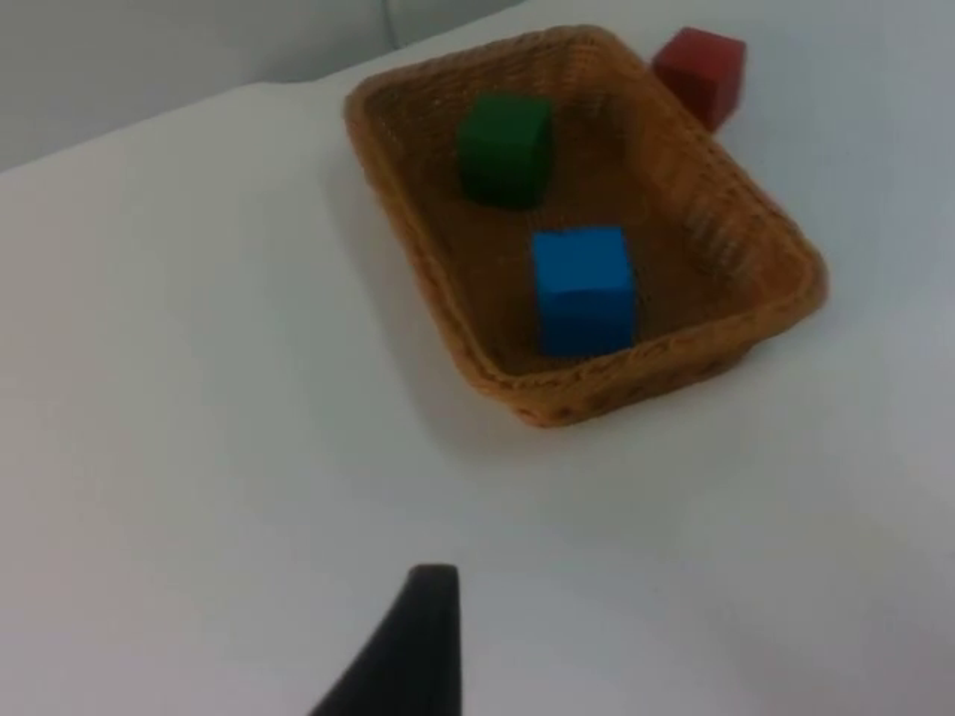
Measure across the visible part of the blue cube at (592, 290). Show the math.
Physical size ~ 5.0 cm
Edges: (538, 296), (634, 287)
Size in pixels = sqrt((634 - 538)**2 + (296 - 287)**2) = 96 px
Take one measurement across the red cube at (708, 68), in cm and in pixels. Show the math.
Physical size ~ 6.2 cm
Edges: (675, 35), (739, 99)
Size in pixels = sqrt((739 - 675)**2 + (99 - 35)**2) = 91 px
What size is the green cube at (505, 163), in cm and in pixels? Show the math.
Physical size ~ 7.0 cm
Edges: (505, 94), (505, 206)
Size in pixels = 206 - 94 = 112 px
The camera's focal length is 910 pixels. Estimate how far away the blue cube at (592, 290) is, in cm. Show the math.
Depth = focal length * physical size / size in pixels = 910 * 5.0 / 96 = 47.4 cm
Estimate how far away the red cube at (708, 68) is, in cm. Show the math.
Depth = focal length * physical size / size in pixels = 910 * 6.2 / 91 = 62.0 cm
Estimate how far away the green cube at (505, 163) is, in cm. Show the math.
Depth = focal length * physical size / size in pixels = 910 * 7.0 / 112 = 56.9 cm
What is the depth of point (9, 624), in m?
0.443
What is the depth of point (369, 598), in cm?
43.7
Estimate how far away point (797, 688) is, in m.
0.396
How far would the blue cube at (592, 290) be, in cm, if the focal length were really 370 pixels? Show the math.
Depth = focal length * physical size / size in pixels = 370 * 5.0 / 96 = 19.3 cm
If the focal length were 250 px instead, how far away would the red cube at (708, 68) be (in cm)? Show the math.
Depth = focal length * physical size / size in pixels = 250 * 6.2 / 91 = 17.0 cm
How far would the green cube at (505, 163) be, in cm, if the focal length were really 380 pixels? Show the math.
Depth = focal length * physical size / size in pixels = 380 * 7.0 / 112 = 23.8 cm
